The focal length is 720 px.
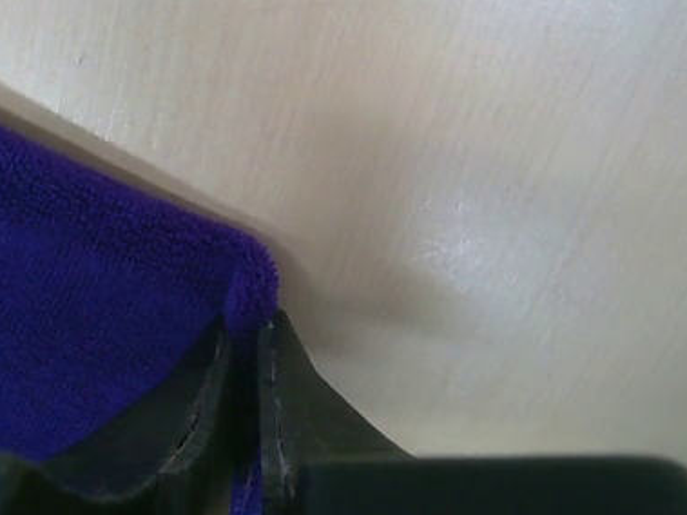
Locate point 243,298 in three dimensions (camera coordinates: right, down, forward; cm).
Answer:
(-2.0, 0.8, 14.0)

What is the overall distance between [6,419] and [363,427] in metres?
0.108

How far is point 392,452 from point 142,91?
0.079 m

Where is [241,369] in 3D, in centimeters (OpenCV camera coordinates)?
(-1.5, 1.7, 10.8)

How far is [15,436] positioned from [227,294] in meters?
0.066

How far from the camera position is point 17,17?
0.391ft

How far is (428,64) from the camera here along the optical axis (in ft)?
0.412

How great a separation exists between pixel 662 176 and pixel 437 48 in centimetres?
4.9

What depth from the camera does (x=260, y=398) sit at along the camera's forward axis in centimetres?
9.7

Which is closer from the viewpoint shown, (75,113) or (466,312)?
(75,113)

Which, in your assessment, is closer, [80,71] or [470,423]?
[80,71]

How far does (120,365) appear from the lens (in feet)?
0.499

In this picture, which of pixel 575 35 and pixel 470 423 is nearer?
pixel 575 35

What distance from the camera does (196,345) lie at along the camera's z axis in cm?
12.0

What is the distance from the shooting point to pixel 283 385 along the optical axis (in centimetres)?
10.1

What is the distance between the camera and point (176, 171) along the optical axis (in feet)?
0.437

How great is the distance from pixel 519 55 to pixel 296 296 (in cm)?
6.2

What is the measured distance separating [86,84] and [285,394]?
0.069 meters

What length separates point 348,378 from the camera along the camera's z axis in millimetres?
156

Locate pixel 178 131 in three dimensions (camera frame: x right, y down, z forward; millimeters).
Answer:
(-31, -23, 130)

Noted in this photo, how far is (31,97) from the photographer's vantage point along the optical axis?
0.412 ft
